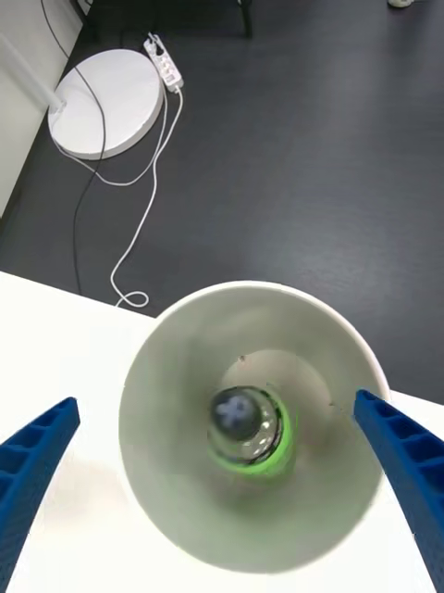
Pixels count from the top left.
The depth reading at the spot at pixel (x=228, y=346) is 1.5 ft.
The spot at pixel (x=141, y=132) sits 5.1 ft from the camera.
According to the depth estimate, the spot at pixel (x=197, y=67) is 5.3 ft from the camera.
